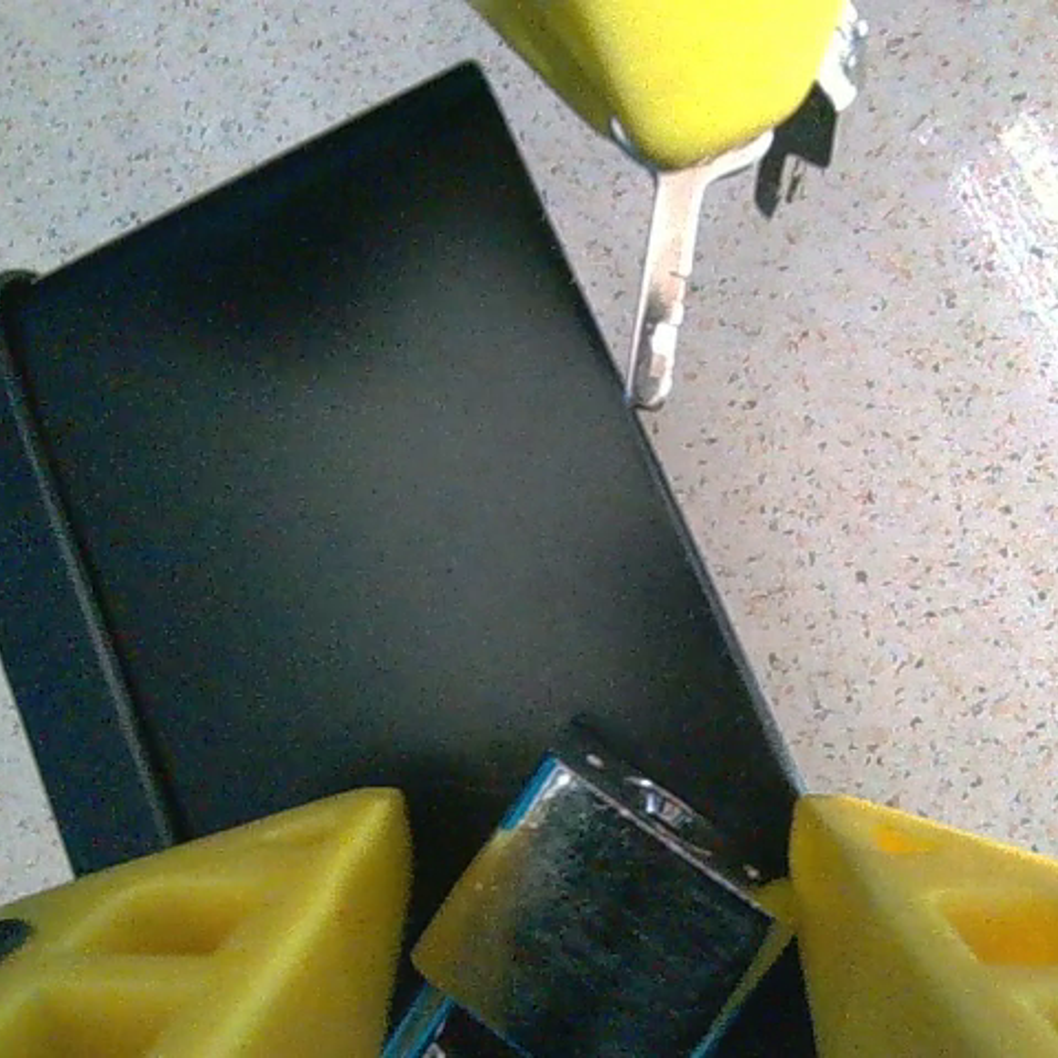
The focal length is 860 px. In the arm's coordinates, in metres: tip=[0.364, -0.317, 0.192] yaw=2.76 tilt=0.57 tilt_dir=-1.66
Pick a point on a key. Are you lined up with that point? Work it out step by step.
Key: pixel (677, 186)
Where the gripper would land: (597, 843)
Offset right in the image ≈ 0.011 m
Offset up in the image ≈ 0.063 m
Image right, in the arm's axes = (cos(yaw), sin(yaw)) = (cos(2.76), sin(2.76)) = (-0.928, 0.372)
Image up, in the arm's axes = (-sin(yaw), cos(yaw)) = (-0.372, -0.928)
Move = offset right · image right + offset up · image up = 0.011 · (-0.928, 0.372) + 0.063 · (-0.372, -0.928) = (-0.034, -0.054) m
New position = tip + move = (0.364, -0.317) + (-0.034, -0.054) = (0.330, -0.371) m
Length of the move = √((-0.034)² + (-0.054)²) = 0.064 m
Lined up (within 0.02 m)? 0.064 ≥ 0.02, so no
